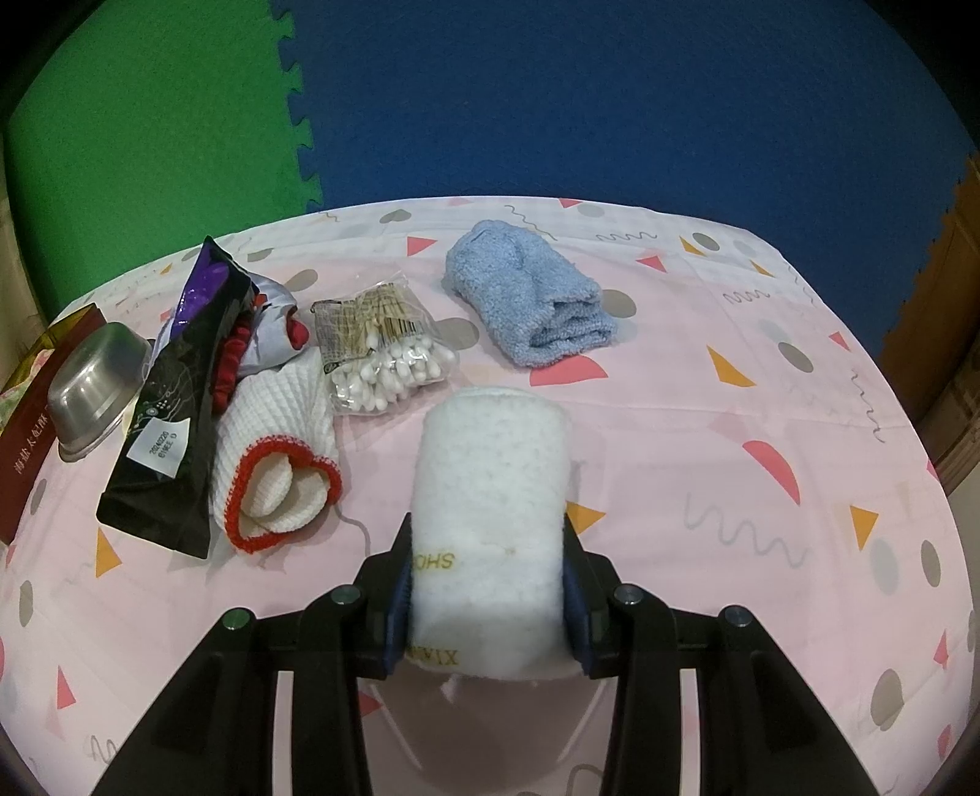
need width of the white roll
In centimetres, please. Probably around 3.9 cm.
Please report the distance between the lens and the red-trimmed cloth at (x=274, y=474). In centimetres, please. The depth is 10.9 cm.
